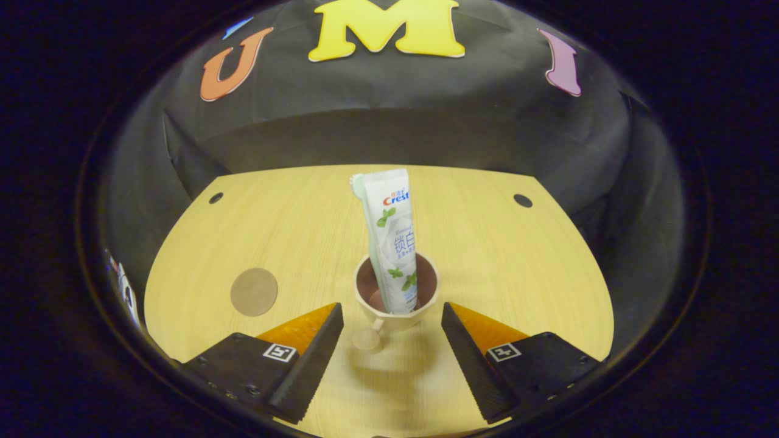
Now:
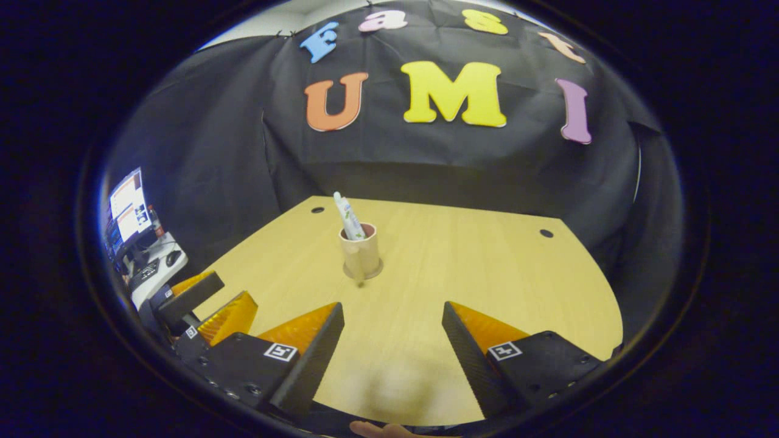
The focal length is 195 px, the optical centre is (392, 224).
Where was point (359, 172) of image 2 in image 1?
[256, 138]
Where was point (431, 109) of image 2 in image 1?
[349, 41]
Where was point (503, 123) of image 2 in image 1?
[459, 53]
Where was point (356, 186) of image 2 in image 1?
[256, 157]
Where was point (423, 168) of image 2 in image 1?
[336, 117]
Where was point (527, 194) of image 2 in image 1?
[492, 146]
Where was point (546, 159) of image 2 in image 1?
[520, 102]
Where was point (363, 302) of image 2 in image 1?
hidden
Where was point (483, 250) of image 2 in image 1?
[435, 236]
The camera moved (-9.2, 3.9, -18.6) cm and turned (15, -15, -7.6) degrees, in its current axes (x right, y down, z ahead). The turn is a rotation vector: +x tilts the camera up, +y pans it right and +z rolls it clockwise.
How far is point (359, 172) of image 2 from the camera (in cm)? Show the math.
Same point in image 1: (256, 138)
Lens distortion: too large to triangulate
Estimated depth: about 69.8 cm
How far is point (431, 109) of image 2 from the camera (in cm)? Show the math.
Same point in image 1: (349, 41)
Lens distortion: too large to triangulate
Estimated depth: about 52.5 cm
